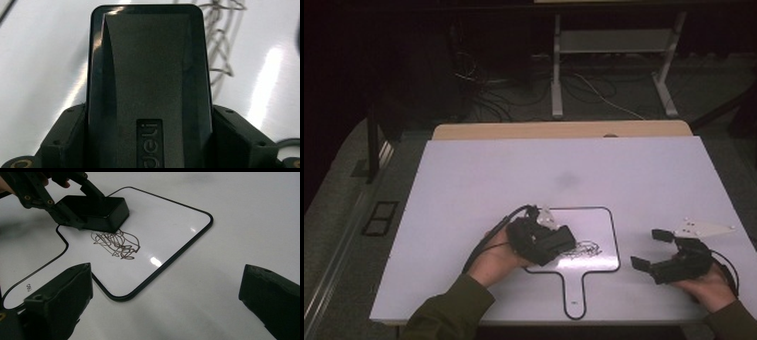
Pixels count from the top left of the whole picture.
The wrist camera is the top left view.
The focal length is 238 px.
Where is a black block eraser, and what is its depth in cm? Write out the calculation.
Position in the image: (148, 123)
Edge pixels: (87, 120), (210, 120)
Apparent size = 210 - 87 = 123 px
Physical size: about 4.2 cm
Distance = focal length * physical size / apparent size = 238 * 4.2 / 123 = 8.1 cm
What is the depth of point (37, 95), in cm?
12.7
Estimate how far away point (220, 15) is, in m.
0.134
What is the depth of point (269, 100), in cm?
12.0
